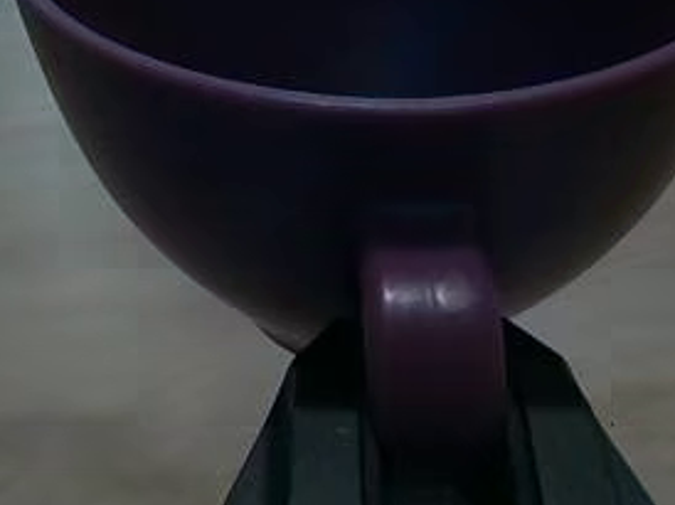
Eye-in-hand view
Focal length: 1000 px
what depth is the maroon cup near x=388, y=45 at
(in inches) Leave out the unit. 7.0
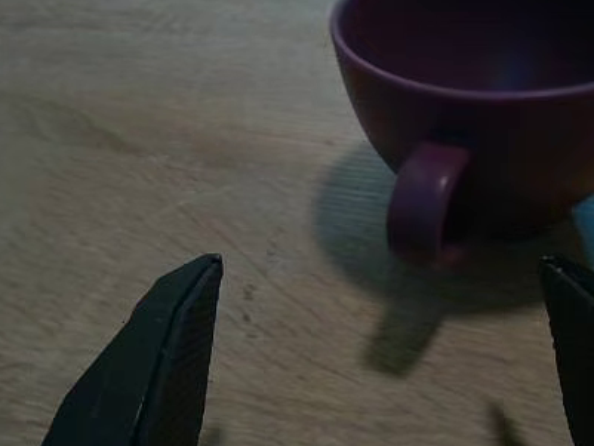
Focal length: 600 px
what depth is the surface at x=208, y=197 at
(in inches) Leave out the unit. 8.4
